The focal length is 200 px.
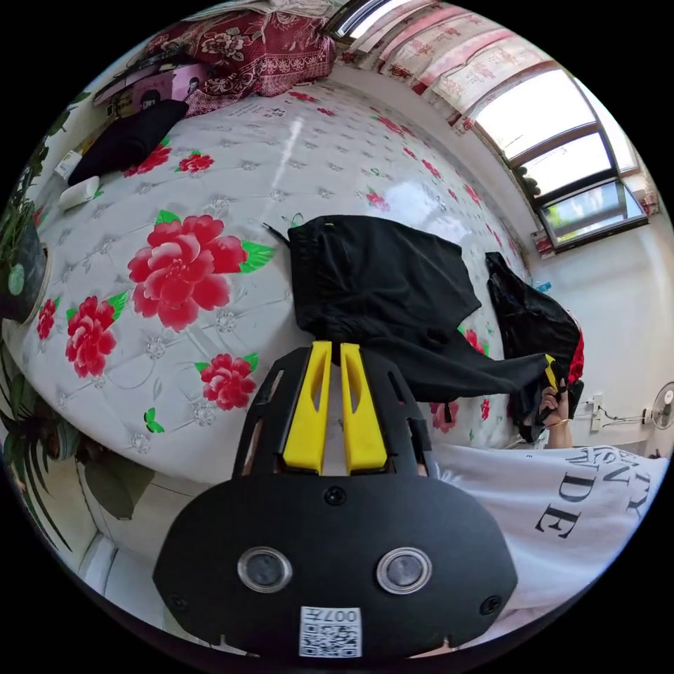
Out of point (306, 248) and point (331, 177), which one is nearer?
point (306, 248)

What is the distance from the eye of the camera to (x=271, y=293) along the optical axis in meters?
0.287

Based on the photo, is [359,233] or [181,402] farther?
[359,233]

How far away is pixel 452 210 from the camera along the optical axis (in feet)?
2.235

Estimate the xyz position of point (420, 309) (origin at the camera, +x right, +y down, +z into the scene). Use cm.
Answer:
(17.9, -7.3, 39.9)

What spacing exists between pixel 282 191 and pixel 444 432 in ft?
2.177

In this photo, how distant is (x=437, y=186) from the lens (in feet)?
2.233

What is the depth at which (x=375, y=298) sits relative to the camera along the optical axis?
1.127 feet

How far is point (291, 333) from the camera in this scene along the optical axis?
0.293 meters

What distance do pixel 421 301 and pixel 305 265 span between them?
0.262 metres

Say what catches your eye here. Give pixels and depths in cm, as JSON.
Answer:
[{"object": "flowered bedcover", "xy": [210, 210], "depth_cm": 25.2}]

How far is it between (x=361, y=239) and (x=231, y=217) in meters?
0.251

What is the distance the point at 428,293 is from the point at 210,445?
0.508 meters

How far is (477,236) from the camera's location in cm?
75.6

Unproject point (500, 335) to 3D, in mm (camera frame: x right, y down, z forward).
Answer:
(700, -34, 673)

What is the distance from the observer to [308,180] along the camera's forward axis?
35.6 cm

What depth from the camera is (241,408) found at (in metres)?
0.242

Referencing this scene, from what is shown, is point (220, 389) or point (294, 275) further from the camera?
point (294, 275)
